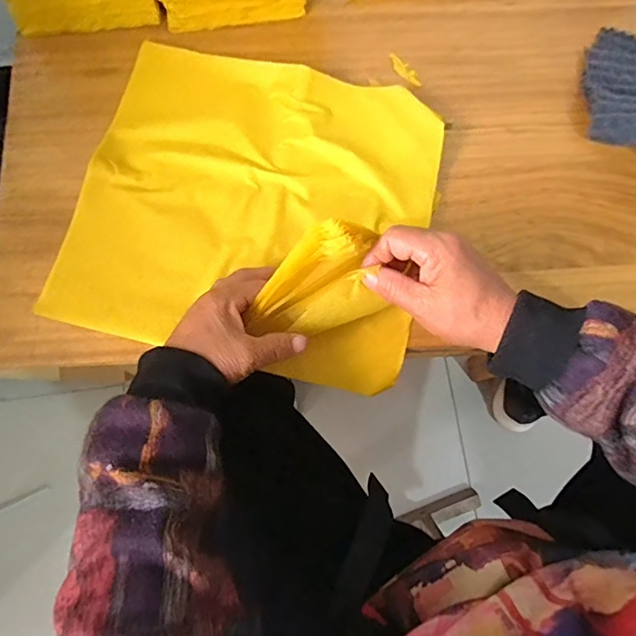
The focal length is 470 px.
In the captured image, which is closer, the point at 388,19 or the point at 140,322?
the point at 140,322

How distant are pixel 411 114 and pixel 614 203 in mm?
211

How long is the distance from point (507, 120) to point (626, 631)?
43.6cm

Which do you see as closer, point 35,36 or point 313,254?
point 313,254

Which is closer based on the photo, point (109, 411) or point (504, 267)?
point (109, 411)

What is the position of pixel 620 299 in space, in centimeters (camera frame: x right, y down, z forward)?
(27.4, -1.5, 43.8)

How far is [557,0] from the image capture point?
527 mm

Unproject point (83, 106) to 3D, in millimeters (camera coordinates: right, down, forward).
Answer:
(-230, -205, 475)

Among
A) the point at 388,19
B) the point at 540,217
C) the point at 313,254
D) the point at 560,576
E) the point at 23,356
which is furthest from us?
the point at 388,19

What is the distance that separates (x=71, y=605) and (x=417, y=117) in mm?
457

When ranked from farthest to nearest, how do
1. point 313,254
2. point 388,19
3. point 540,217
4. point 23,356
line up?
point 388,19
point 540,217
point 23,356
point 313,254

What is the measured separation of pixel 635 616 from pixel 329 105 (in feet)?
1.466

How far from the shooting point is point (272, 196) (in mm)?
449

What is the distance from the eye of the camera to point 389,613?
333 mm

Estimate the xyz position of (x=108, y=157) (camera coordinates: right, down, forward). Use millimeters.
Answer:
(-198, -150, 455)

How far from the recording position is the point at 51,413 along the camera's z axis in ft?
2.826

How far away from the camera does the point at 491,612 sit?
253 millimetres

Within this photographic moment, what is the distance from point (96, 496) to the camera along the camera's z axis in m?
0.273

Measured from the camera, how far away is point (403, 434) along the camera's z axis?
0.865 m

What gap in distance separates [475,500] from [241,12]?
773 mm

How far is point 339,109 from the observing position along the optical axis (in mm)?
465

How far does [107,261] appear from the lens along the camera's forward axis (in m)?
0.431

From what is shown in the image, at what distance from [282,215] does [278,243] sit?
0.093 feet
